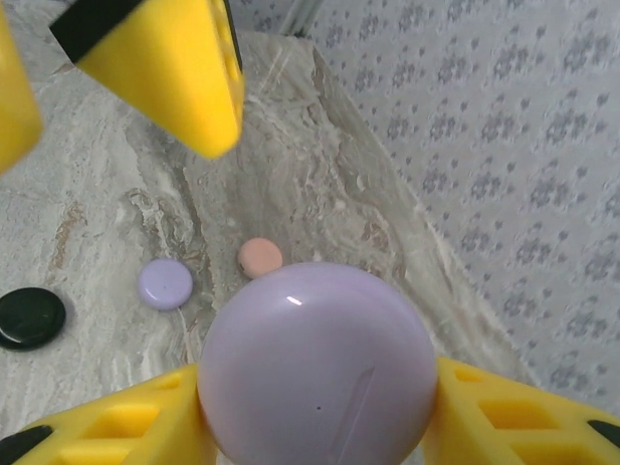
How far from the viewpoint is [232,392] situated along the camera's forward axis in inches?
2.83

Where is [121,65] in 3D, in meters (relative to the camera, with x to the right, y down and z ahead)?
(-0.063, -0.055, 0.129)

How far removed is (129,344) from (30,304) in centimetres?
8.0

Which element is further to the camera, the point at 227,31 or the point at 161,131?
the point at 161,131

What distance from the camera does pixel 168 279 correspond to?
1.179 feet

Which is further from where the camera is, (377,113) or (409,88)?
(377,113)

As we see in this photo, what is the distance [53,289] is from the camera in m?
0.327

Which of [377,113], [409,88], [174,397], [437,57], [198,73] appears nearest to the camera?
[174,397]

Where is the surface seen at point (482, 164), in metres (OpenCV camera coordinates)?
(0.261, -0.103, 0.587)

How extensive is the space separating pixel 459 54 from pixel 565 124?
0.602 feet

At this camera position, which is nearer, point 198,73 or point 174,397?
point 174,397

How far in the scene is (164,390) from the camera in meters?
0.077

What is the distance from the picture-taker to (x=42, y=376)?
0.294m

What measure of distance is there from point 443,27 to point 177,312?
21.82 inches

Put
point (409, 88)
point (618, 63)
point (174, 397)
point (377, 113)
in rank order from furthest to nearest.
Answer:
point (377, 113), point (409, 88), point (618, 63), point (174, 397)

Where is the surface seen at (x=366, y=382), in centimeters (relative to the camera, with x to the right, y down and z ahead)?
(1.0, 2.7, 7.1)

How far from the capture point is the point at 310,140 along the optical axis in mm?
602

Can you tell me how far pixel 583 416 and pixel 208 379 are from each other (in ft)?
0.213

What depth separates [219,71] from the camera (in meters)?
0.130

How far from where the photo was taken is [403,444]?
7.4cm

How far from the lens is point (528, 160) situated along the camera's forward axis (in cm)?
53.8

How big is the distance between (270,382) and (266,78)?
0.628m

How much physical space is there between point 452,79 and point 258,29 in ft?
1.338
